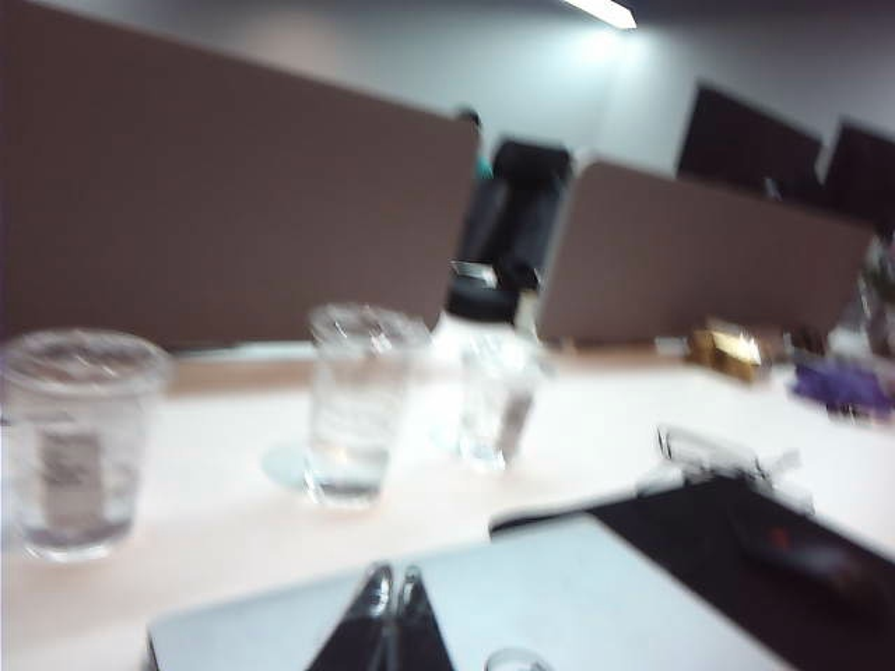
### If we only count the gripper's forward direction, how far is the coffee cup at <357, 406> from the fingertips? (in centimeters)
33 cm ahead.

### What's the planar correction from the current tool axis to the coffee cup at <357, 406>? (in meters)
The gripper should go 0.07 m left and 0.20 m down.

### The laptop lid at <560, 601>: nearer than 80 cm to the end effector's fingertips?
yes

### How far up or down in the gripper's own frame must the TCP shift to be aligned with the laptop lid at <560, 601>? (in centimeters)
It's 27 cm down in the gripper's frame.

